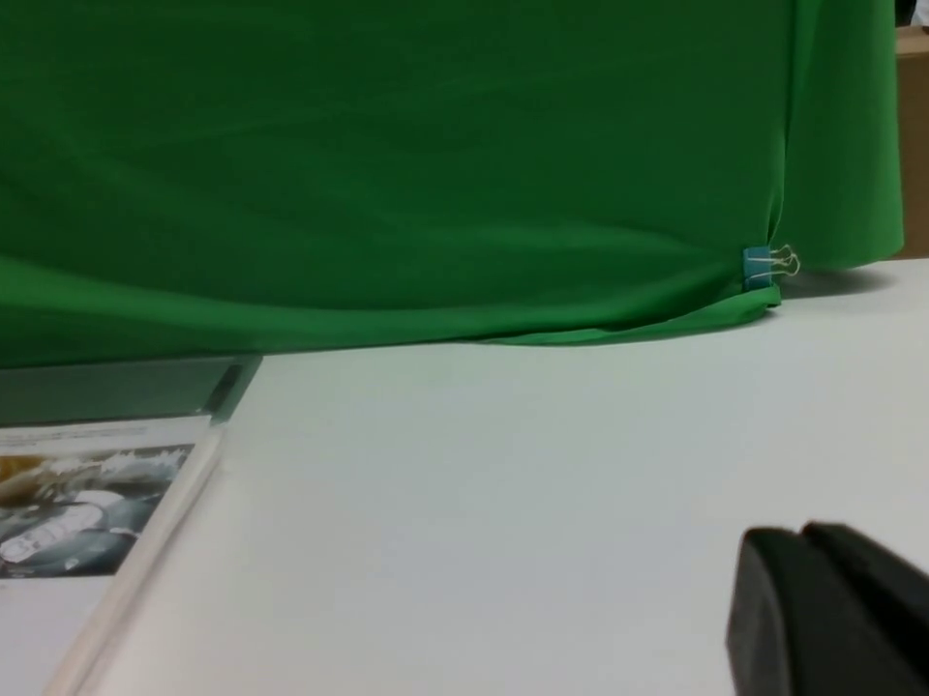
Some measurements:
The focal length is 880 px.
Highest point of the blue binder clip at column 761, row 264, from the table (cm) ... 4.9
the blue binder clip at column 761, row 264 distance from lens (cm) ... 60.0
